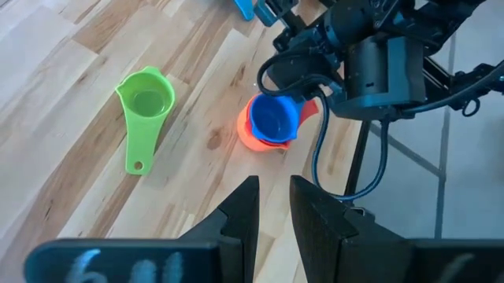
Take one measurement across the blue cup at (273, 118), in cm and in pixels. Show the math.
True size ~ 6.9 cm
Edges: (249, 113), (298, 123)
Apparent size = sqrt((298 - 249)**2 + (123 - 113)**2) = 50 px
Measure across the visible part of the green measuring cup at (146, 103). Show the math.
True size ~ 11.7 cm
Edges: (142, 70), (153, 158)
Apparent size = sqrt((153 - 142)**2 + (158 - 70)**2) = 89 px
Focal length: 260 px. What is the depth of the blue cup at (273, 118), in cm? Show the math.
Distance from the camera = focal length * true size / apparent size = 260 * 6.9 / 50 = 35.9 cm
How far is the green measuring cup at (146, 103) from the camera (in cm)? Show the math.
Distance from the camera = focal length * true size / apparent size = 260 * 11.7 / 89 = 34.2 cm
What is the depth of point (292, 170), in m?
0.429
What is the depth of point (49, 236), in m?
0.281
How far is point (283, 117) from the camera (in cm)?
35.7
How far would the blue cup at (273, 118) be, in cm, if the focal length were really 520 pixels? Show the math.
Distance from the camera = focal length * true size / apparent size = 520 * 6.9 / 50 = 71.8 cm
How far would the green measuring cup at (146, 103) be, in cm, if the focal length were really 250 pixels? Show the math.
Distance from the camera = focal length * true size / apparent size = 250 * 11.7 / 89 = 32.9 cm
